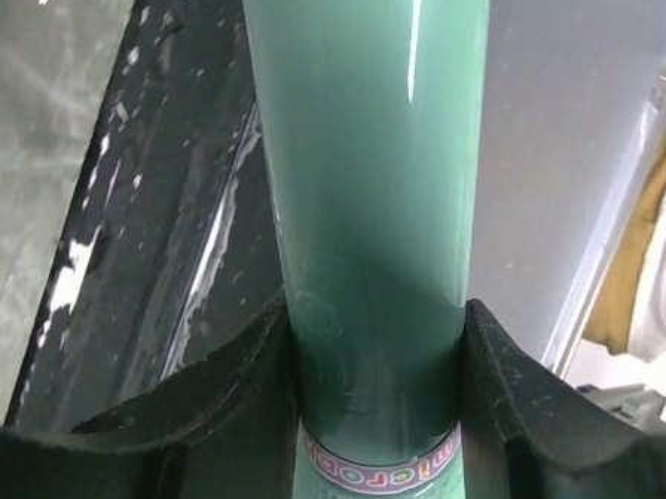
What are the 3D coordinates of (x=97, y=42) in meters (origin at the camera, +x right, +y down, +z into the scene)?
(-0.089, -0.080, 0.256)

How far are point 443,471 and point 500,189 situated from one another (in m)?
0.377

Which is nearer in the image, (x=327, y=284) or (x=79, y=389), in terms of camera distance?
(x=327, y=284)

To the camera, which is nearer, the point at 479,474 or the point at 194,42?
the point at 479,474

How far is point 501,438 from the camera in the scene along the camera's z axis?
0.079m

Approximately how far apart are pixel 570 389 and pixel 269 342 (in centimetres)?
5.0

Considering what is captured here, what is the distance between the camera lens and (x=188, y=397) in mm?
90

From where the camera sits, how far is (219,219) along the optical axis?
0.318 metres

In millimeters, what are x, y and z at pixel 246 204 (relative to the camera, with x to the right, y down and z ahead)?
(-42, -23, 324)

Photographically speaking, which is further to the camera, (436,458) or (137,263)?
(137,263)

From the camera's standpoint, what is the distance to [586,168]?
565 millimetres

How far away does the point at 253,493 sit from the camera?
0.315 feet

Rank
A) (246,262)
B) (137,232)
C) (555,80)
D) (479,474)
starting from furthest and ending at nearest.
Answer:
(555,80), (246,262), (137,232), (479,474)

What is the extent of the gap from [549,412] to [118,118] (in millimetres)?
235

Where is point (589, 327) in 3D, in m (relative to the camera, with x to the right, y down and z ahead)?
(0.382, 0.117, 0.918)

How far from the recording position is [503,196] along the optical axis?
484 millimetres

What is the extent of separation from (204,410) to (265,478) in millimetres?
24

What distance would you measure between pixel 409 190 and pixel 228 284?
0.250m

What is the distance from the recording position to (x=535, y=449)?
64 mm

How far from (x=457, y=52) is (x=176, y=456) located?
0.206 ft

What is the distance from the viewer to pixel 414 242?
0.329ft

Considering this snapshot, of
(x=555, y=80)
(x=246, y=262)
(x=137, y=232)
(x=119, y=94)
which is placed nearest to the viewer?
(x=119, y=94)

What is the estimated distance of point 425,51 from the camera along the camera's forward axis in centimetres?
8.5
